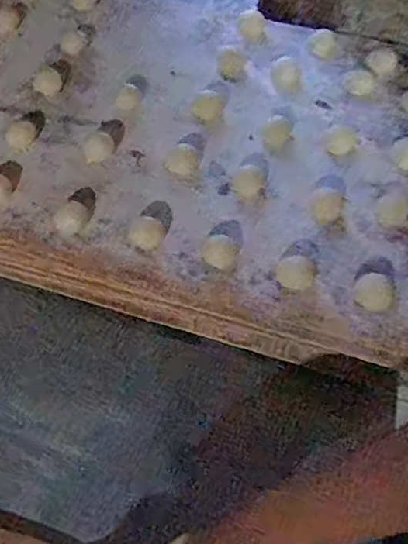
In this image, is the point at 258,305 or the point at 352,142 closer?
the point at 258,305

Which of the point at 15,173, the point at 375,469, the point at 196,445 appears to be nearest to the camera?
the point at 375,469

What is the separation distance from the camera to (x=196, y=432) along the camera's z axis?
0.532m

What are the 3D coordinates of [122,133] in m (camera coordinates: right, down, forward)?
(-0.093, -0.159, 0.627)

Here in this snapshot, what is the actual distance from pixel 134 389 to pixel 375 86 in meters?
0.459

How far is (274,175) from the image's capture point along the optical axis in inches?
23.81

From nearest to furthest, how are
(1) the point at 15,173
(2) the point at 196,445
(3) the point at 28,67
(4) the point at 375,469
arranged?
1. (4) the point at 375,469
2. (2) the point at 196,445
3. (1) the point at 15,173
4. (3) the point at 28,67

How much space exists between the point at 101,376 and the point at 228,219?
207 mm

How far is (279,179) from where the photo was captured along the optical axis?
604 mm

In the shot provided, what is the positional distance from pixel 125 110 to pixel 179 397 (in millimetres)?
336

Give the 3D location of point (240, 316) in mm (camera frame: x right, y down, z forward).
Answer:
(33, 42, 541)

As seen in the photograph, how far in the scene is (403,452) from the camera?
1.477 ft

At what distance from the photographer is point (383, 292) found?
551 millimetres

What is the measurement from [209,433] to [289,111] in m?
0.375

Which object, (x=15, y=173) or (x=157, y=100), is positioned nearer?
(x=15, y=173)

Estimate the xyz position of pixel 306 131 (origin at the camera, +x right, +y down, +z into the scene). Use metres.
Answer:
(0.114, -0.159, 0.638)

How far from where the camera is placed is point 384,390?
1.715 ft

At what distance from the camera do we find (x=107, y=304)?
1.932ft

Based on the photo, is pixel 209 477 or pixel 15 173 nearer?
pixel 209 477

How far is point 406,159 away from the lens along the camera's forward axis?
632 mm

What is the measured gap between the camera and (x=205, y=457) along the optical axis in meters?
0.503

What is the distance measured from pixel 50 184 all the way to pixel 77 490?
0.306m

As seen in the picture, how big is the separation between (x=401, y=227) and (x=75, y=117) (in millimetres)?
379
